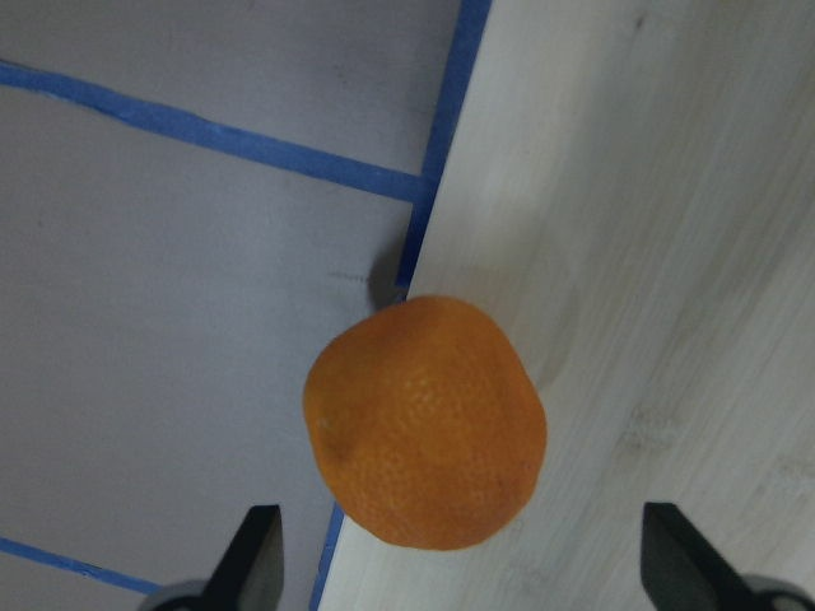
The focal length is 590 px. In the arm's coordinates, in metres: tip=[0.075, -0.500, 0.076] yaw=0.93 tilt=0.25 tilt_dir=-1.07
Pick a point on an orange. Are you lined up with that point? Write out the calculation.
Orange: pixel (425, 419)
Spot straight below the gripper: (456, 518)
Error right in the image: about -0.008 m
Error up in the image: about 0.029 m
Image right, in the arm's axes = (cos(yaw), sin(yaw)) = (cos(0.93), sin(0.93)) = (0.598, 0.802)
Image up, in the arm's axes = (-sin(yaw), cos(yaw)) = (-0.802, 0.598)
Move = error right * image right + error up * image up = -0.008 * (0.598, 0.802) + 0.029 * (-0.802, 0.598) = (-0.028, 0.011) m
New position = tip + move = (0.075, -0.500) + (-0.028, 0.011) = (0.047, -0.489) m
Distance to move = sqrt((-0.028)^2 + 0.011^2) = 0.030 m
Lined up (within 0.02 m)? 0.030 >= 0.02, so no
